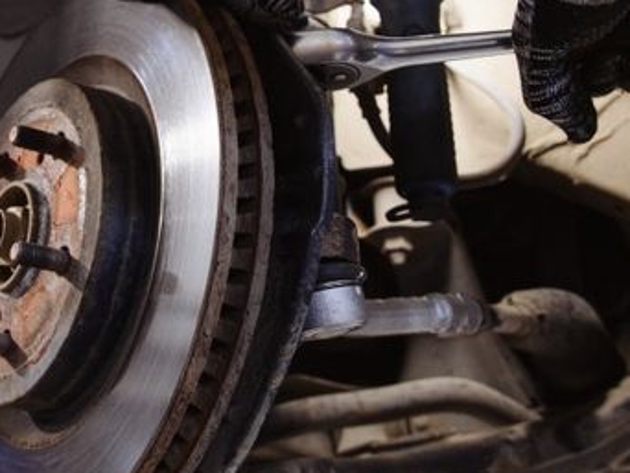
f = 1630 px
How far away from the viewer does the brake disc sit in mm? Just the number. 862
